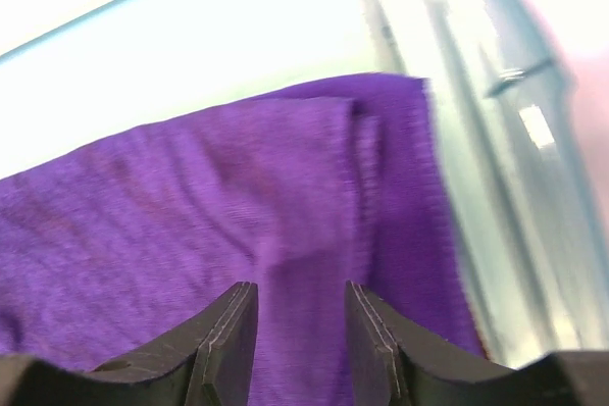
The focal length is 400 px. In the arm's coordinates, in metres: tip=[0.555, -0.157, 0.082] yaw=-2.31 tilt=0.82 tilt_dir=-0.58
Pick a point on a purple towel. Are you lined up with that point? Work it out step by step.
Purple towel: at (299, 190)
Spot straight below the gripper: (305, 272)
Gap right in the picture ≈ -0.003 m
Gap up in the picture ≈ 0.036 m
Picture right, in the arm's axes = (cos(yaw), sin(yaw)) = (cos(-2.31), sin(-2.31)) = (-0.674, -0.739)
Picture up, in the arm's axes = (-sin(yaw), cos(yaw)) = (0.739, -0.674)
Move = gap right × picture right + gap up × picture up = -0.003 × (-0.674, -0.739) + 0.036 × (0.739, -0.674) = (0.029, -0.022) m
New position = tip + move = (0.555, -0.157) + (0.029, -0.022) = (0.584, -0.179) m
Distance to move = √(0.029² + (-0.022)²) = 0.036 m
Lined up (within 0.02 m)? 0.036 ≥ 0.02, so no
